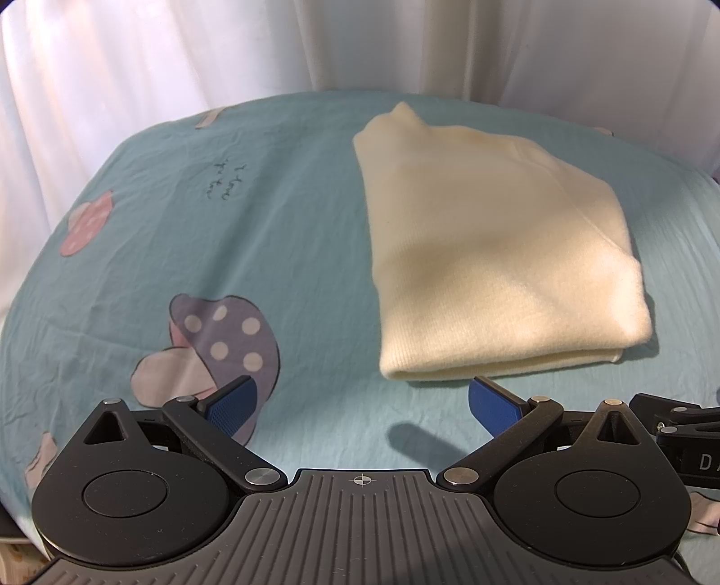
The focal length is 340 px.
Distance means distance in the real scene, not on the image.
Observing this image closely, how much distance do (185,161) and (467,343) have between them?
427 millimetres

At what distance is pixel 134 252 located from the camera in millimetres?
316

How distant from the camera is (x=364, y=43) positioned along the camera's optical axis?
1.255 ft

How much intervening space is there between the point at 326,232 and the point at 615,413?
0.260m

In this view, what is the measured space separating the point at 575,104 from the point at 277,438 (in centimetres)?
63.1

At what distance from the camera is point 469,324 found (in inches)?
7.61

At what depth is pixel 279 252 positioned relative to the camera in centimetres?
28.6

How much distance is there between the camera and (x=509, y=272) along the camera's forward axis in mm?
200

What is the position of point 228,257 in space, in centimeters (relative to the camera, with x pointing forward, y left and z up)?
(29.1, 12.2, 3.7)

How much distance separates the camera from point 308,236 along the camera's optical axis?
0.959 feet

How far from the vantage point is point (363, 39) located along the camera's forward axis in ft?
1.231

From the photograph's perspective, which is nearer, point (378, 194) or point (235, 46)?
point (378, 194)

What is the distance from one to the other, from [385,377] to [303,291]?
0.101 m

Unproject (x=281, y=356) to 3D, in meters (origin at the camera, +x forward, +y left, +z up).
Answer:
(0.234, 0.058, -0.042)

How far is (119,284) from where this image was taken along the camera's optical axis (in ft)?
0.961

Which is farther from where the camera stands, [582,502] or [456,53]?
[456,53]

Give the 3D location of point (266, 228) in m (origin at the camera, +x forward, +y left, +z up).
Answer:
(0.305, 0.090, 0.066)

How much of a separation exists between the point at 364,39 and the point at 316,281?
37.3cm

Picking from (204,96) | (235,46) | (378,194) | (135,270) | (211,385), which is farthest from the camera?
(204,96)

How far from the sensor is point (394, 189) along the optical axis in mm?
247

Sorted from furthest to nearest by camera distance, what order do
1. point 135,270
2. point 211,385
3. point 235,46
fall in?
1. point 235,46
2. point 135,270
3. point 211,385

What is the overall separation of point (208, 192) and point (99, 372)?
0.760 feet

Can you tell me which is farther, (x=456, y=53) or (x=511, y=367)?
(x=456, y=53)
